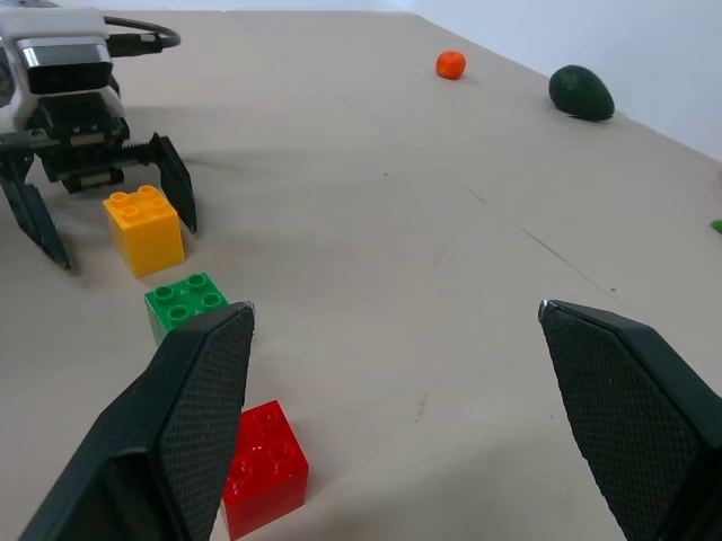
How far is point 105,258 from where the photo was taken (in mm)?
260

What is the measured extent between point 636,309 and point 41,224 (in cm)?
36.3

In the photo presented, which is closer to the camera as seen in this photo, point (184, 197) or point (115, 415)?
point (115, 415)

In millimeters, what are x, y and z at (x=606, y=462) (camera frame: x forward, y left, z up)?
(76, -43, -33)

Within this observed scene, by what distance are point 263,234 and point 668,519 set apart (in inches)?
10.32

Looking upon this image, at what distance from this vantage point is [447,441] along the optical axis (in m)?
0.201

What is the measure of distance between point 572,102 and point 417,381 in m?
0.524

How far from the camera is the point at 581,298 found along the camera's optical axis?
0.293 m

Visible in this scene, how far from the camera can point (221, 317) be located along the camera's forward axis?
8.3 cm

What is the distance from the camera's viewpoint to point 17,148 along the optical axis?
242mm

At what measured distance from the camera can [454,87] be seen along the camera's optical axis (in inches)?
23.49

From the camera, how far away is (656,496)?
0.064 meters

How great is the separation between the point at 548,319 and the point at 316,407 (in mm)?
136

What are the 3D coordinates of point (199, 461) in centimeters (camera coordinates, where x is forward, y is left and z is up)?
(6.7, 2.4, -2.9)

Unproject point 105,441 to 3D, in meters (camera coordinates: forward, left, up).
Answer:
(0.057, 0.032, -0.022)

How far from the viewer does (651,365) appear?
0.220 feet

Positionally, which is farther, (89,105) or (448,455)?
(89,105)

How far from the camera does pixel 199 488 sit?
2.61 inches

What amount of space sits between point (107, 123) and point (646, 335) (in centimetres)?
29.0

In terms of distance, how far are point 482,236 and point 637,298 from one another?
0.112 metres

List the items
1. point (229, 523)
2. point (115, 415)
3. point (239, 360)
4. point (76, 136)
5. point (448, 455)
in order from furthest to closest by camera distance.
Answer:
point (76, 136) → point (448, 455) → point (229, 523) → point (239, 360) → point (115, 415)

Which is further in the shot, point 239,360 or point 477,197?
point 477,197

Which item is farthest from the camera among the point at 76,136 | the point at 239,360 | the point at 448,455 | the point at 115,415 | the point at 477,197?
the point at 477,197
